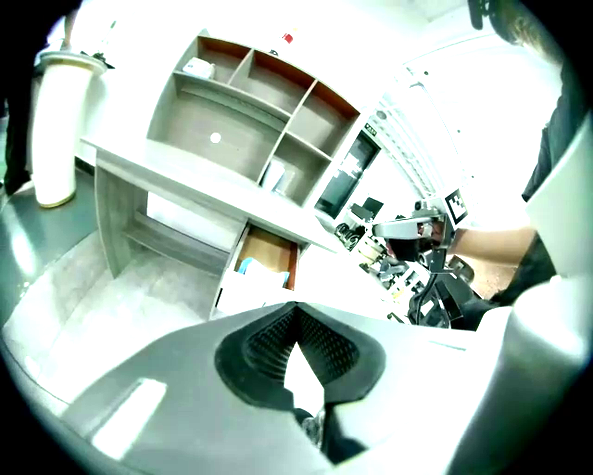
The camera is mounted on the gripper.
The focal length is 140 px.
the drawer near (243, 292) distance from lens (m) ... 0.33
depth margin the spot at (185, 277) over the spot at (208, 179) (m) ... 0.38
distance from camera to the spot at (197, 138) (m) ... 0.55
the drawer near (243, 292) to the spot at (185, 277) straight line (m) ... 0.74
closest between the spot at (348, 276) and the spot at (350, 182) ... spot at (348, 276)
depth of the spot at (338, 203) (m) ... 3.84
